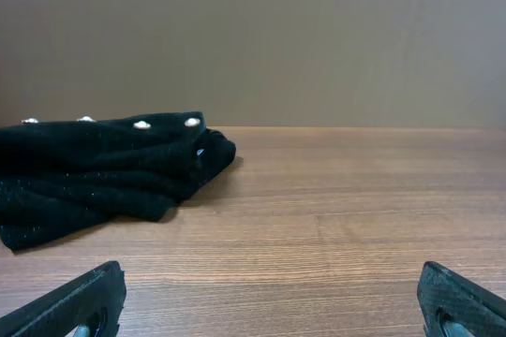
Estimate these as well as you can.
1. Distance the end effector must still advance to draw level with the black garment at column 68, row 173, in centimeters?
about 23.4 cm
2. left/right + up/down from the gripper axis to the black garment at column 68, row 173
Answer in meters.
0.233 m to the left and 0.083 m down
